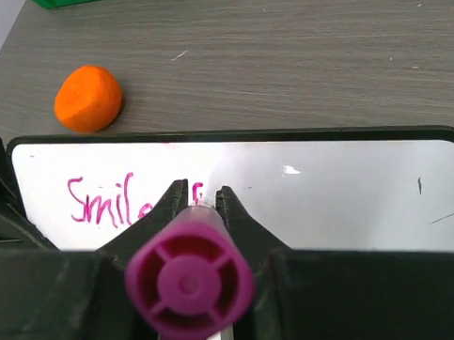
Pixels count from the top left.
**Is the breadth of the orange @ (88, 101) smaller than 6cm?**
No.

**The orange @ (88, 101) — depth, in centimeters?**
Approximately 41.1cm.

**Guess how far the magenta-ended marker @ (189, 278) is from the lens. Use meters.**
Approximately 0.047m.

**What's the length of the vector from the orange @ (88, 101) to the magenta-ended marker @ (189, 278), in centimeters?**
Approximately 39.4cm.

